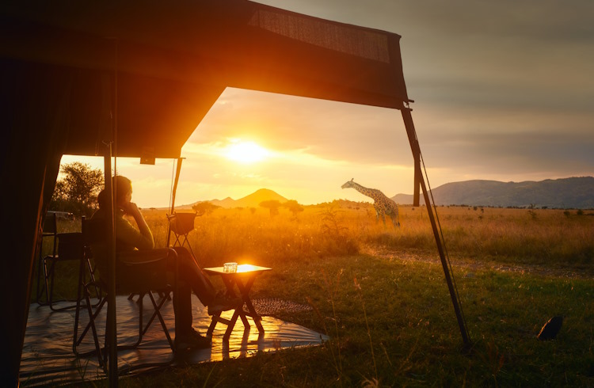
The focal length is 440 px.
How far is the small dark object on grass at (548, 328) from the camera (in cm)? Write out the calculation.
Opposite edges: (560, 315), (543, 340)
True size ≈ 27.8 cm
Apparent size = √((560 - 543)² + (340 - 315)²) = 30 px
Depth = focal length · true size / apparent size = 440 · 27.8 / 30 = 407.7 cm
